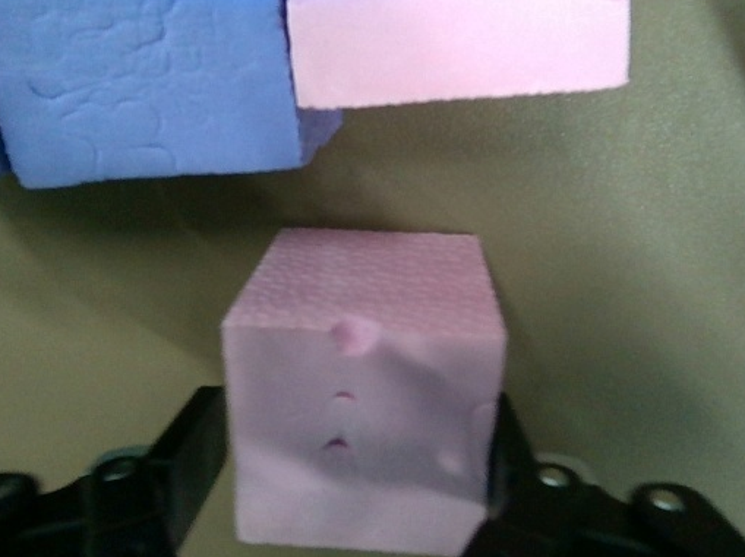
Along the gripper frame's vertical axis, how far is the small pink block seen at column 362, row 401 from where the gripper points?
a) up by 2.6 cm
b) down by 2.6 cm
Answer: a
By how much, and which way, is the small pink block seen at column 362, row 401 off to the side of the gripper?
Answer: right by 0.5 cm
